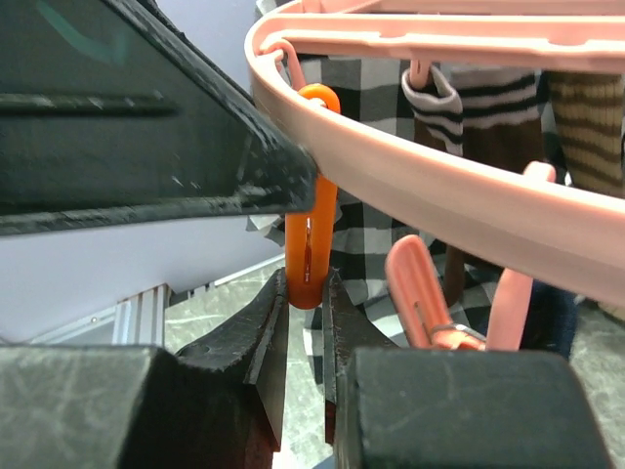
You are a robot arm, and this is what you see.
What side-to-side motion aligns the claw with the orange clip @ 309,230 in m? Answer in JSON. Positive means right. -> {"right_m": 0.002}
